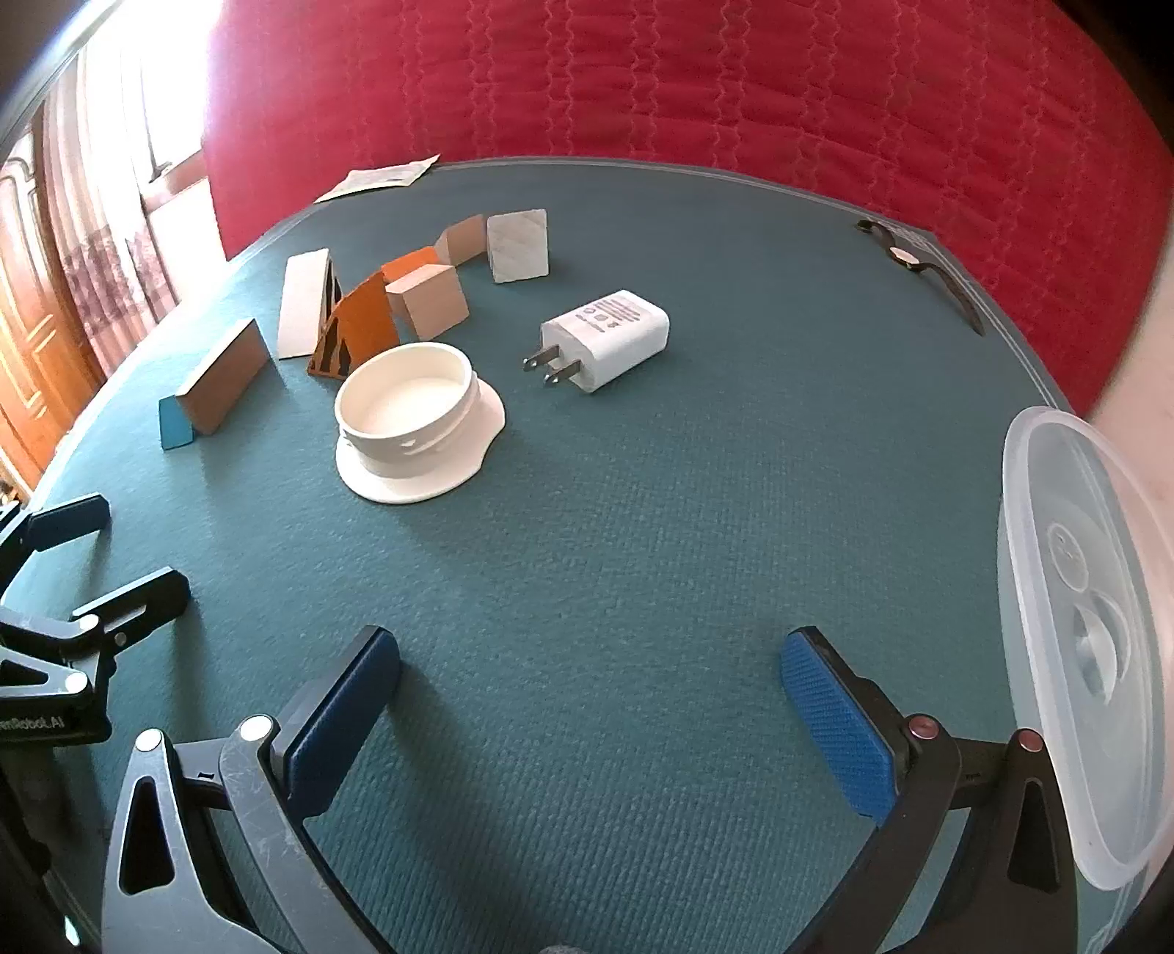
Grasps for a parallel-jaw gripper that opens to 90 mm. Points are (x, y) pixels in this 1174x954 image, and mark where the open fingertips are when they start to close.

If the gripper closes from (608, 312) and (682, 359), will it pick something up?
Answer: Yes

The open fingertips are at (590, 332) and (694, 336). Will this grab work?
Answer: No

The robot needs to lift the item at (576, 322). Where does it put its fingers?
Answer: [[522, 341], [689, 368]]

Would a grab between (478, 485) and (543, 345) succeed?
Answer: No

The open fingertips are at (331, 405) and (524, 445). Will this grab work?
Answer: Yes

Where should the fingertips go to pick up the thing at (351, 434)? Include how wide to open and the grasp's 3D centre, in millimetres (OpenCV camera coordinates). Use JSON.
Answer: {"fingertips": [[327, 462], [506, 387]], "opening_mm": 71, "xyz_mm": [-61, -26, 152]}

